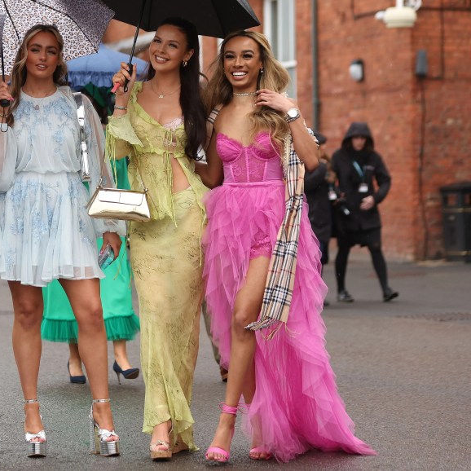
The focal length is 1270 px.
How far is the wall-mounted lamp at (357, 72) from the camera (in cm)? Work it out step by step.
Endpoints: (356, 58), (356, 82)
Physical size: about 37.1 cm
Size in the image = 82 - 58 = 24 px
Distance = focal length * physical size / size in the image = 1270 * 37.1 / 24 = 1963.2 cm
